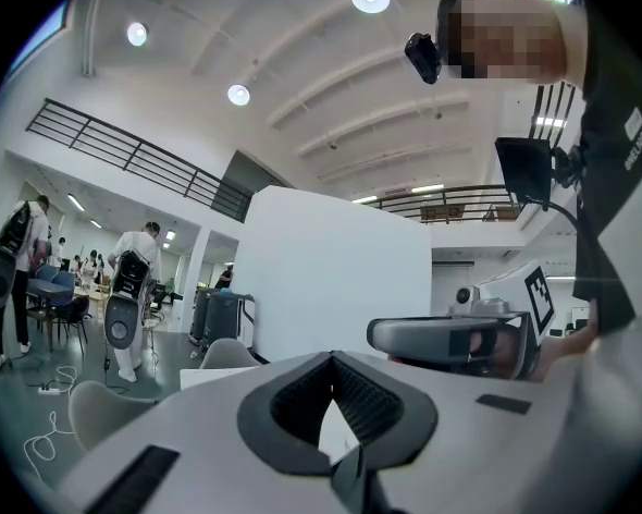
The point at (271, 168) to the point at (422, 310), how far? Use metres. Answer in a sentence. Answer: The real-world distance between the point at (271, 168) and the point at (422, 310) is approximately 5.36m.
From where this photo was taken, how far away is the point at (248, 320)? Use metres. Answer in a sentence. Answer: Relative to the camera, the point at (248, 320) sits at a depth of 2.28m.
i need the depth for the point at (422, 310)
Use metres. Tell me briefly. Answer: The point at (422, 310) is at a depth of 1.27m.
I want the one farther from the camera, the point at (424, 246) or the point at (235, 322). Answer in a sentence. Answer: Looking at the point at (424, 246) and the point at (235, 322), the one further back is the point at (235, 322).
Find the real distance, not the image one, between the point at (235, 322) and the point at (248, 320). Use metres. Answer in a sentence. Answer: As the crow flies, the point at (235, 322) to the point at (248, 320) is 0.23m.
Between the point at (424, 246) and the point at (394, 142), how far is it? Use metres. Answer in a sentence. Answer: Going straight from the point at (394, 142) to the point at (424, 246) covers 4.68m.
Tell me if the point at (407, 169) is farther away than the point at (394, 142). Write 1 for yes and 0 for no. Answer: 1
